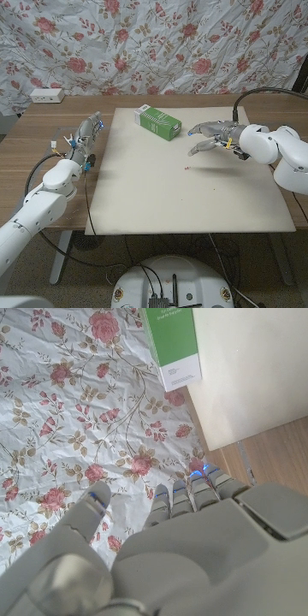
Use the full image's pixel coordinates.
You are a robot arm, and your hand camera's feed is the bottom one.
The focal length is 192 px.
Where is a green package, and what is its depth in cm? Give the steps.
Location: (174, 342)
Endpoints: (154, 350), (196, 337)
Apparent size = √((196 - 154)² + (350 - 337)²) = 44 px
Actual size ≈ 6.3 cm
Depth = focal length · actual size / apparent size = 192 · 6.3 / 44 = 27.5 cm
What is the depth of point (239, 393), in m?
0.214
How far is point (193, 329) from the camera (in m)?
0.262
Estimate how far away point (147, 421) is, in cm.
52.9
